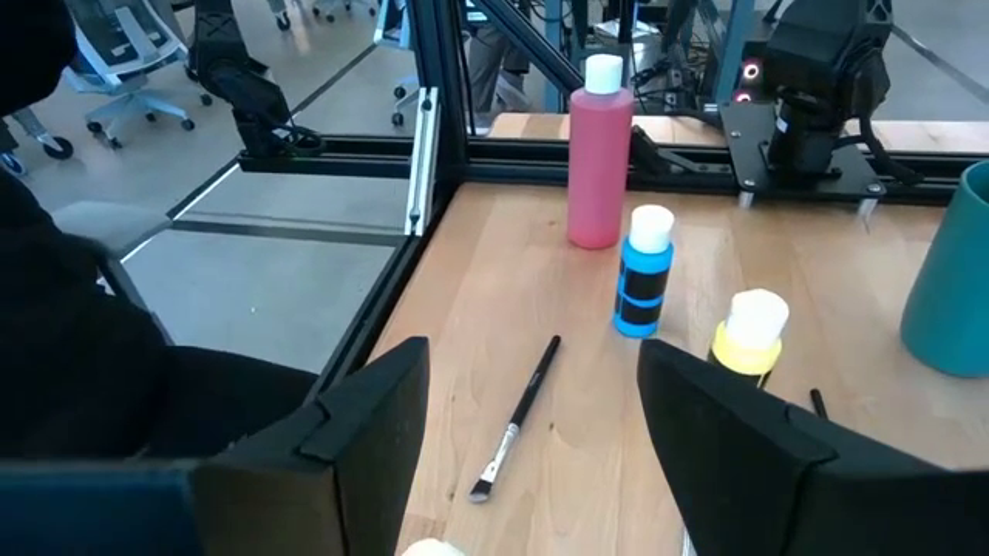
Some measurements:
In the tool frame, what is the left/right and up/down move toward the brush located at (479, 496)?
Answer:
1.8 centimetres left, 16.8 centimetres down.
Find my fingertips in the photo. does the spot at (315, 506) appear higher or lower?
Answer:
Lower.
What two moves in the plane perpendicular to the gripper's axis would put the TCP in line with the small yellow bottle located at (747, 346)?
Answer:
12.2 centimetres right, 7.1 centimetres down.
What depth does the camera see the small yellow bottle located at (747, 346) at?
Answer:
About 26.0 centimetres.
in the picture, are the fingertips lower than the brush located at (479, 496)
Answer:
No.
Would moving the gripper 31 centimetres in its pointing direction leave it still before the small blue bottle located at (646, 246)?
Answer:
No.
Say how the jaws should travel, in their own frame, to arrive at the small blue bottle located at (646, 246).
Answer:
8.9 centimetres right, 4.2 centimetres down, 21.6 centimetres forward.
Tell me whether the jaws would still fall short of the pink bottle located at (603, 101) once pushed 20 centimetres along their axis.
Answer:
Yes.
